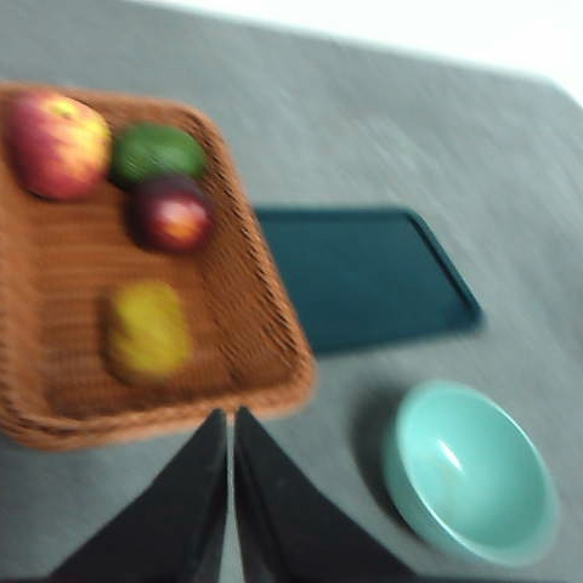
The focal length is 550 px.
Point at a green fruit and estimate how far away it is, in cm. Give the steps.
Position in the image: (157, 153)
Endpoints: (110, 158), (199, 145)
Span in the image = √((199 - 110)² + (158 - 145)²) = 90 px
Actual span ≈ 7.3 cm
Depth = focal length × actual span / span in the image = 550 × 7.3 / 90 = 44.6 cm
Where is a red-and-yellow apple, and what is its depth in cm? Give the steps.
Position in the image: (60, 142)
Endpoints: (48, 198), (65, 96)
Span in the image = √((65 - 48)² + (198 - 96)²) = 103 px
Actual span ≈ 7.6 cm
Depth = focal length × actual span / span in the image = 550 × 7.6 / 103 = 40.6 cm
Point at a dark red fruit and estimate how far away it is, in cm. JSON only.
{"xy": [173, 213], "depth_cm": 40.4}
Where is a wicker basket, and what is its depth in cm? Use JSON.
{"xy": [15, 413], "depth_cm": 28.0}
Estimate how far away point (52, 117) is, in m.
0.39
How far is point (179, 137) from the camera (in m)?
0.45
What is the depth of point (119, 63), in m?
0.60
